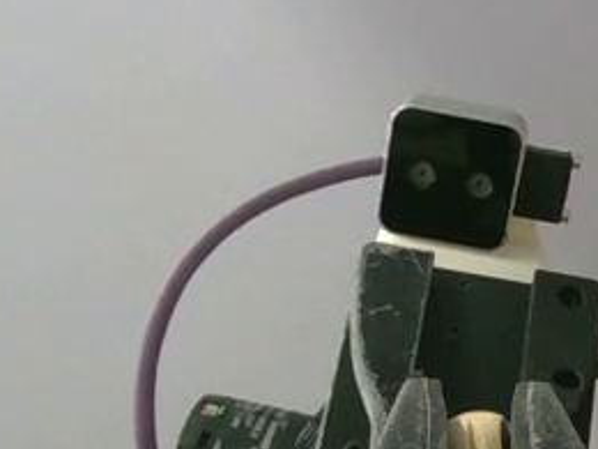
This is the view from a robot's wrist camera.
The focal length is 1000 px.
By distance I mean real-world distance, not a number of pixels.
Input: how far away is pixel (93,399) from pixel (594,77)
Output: 16.4 inches.
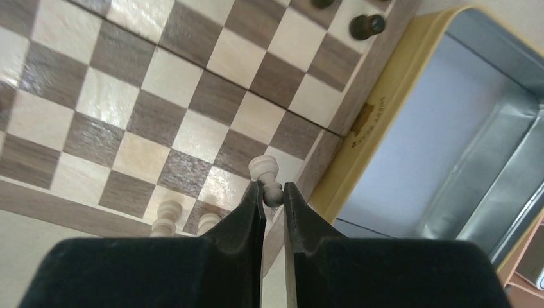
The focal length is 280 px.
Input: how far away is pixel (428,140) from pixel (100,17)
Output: 10.6 inches.
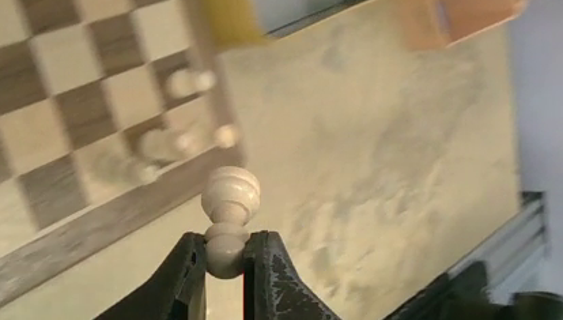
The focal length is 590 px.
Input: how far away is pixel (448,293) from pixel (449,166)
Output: 5.3 inches.
